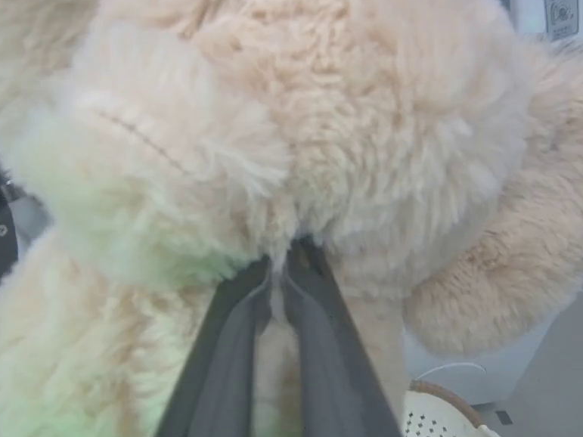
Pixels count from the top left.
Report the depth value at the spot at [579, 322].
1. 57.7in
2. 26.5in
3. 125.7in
2. 26.5in
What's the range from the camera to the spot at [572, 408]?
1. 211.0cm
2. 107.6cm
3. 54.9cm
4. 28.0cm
3. 54.9cm
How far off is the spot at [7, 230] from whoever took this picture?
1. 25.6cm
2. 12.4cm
1. 25.6cm
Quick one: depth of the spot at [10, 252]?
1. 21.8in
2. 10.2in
2. 10.2in
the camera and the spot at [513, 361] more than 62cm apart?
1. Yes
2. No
2. No
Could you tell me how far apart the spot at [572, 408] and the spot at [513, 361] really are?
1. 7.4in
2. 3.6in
1. 7.4in
